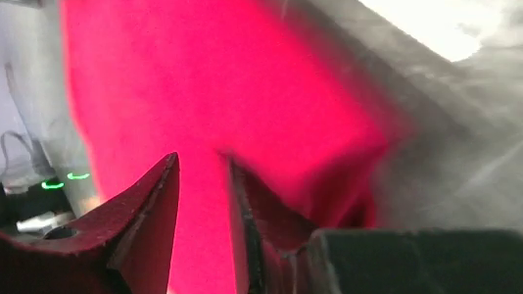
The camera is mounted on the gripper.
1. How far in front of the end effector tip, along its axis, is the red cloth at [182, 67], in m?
Estimated 0.034 meters.
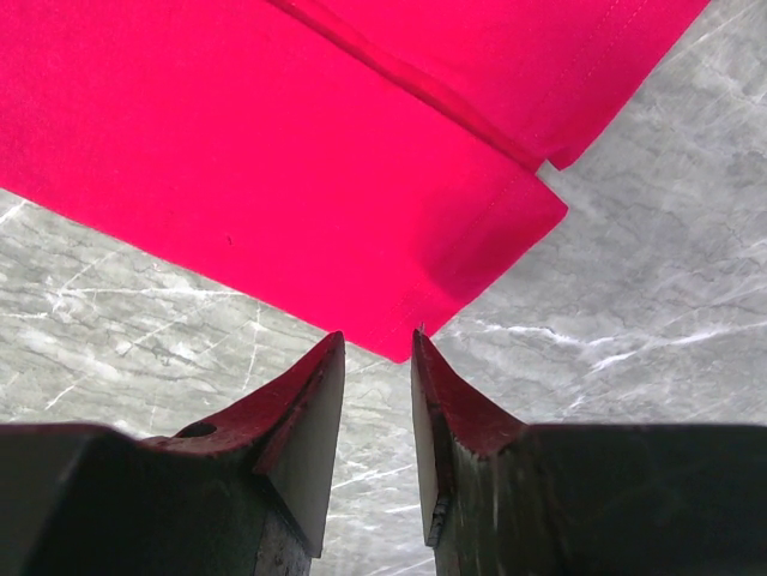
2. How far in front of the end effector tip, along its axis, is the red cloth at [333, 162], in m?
Estimated 0.063 meters.
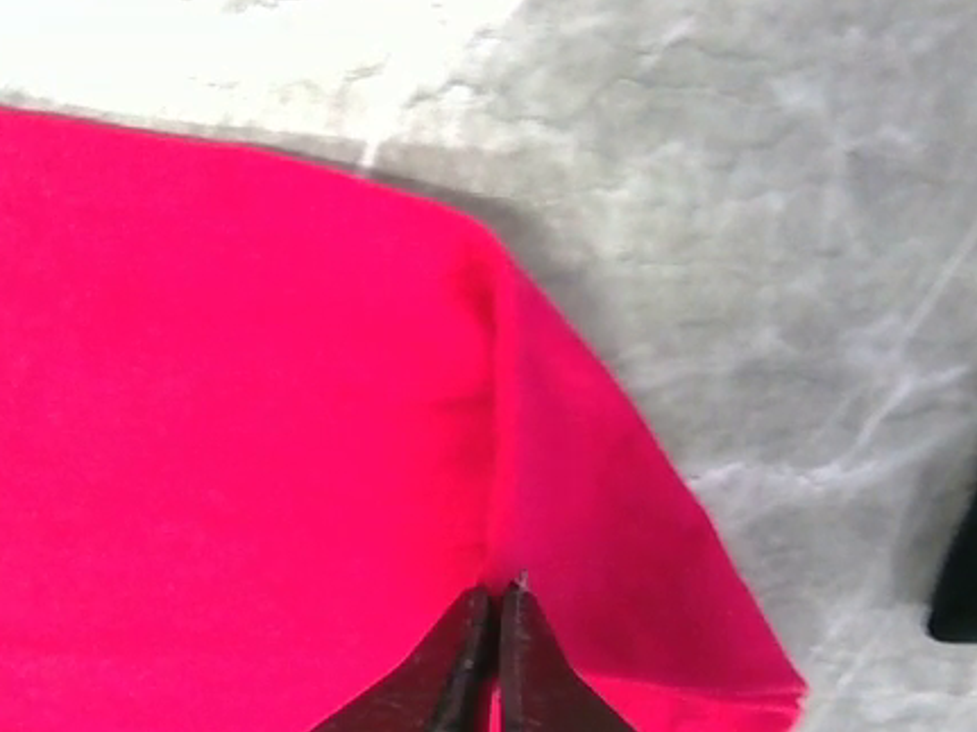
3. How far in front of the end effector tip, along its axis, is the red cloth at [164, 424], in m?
Estimated 0.017 meters.
